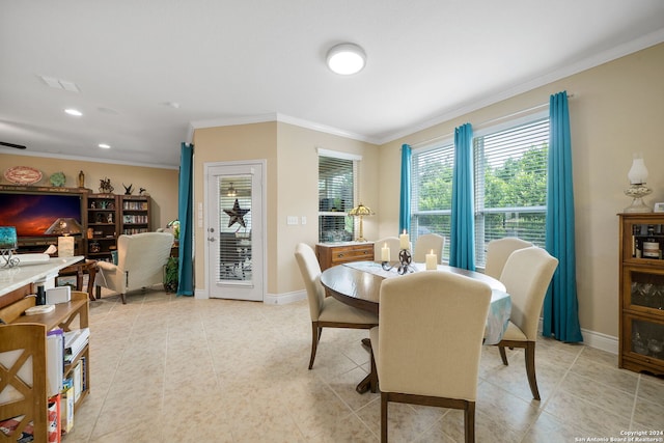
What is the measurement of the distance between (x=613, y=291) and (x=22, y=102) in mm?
6661

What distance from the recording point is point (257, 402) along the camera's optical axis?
5.22 ft

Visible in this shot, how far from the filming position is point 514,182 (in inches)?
112

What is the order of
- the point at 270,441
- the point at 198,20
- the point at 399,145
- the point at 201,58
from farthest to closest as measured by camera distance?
1. the point at 399,145
2. the point at 201,58
3. the point at 198,20
4. the point at 270,441

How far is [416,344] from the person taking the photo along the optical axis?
1.12 m

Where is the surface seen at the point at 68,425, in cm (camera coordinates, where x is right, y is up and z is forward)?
(-142, -110, 132)

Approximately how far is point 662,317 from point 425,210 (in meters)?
2.44

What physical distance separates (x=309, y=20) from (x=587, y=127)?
2682 mm

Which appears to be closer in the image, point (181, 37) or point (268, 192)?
point (181, 37)

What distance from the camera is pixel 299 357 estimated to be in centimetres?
211

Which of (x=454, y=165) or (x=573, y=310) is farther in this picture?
(x=454, y=165)

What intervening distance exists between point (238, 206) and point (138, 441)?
274cm

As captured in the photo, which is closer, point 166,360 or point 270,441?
point 270,441

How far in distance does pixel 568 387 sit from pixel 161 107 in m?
4.92

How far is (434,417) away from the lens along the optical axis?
1.46m

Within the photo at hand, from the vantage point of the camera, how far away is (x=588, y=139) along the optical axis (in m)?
2.30

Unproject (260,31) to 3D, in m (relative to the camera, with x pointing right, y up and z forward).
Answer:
(-0.56, 1.49, 1.93)

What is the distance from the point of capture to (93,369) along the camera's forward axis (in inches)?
77.2

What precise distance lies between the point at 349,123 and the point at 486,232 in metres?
2.47

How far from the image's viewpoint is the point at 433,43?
2053 mm

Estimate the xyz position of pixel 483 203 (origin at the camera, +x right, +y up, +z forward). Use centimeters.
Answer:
(193, 22, 311)

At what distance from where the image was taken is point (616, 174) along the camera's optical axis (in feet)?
7.06

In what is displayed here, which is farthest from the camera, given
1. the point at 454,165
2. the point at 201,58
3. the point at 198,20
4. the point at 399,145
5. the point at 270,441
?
the point at 399,145
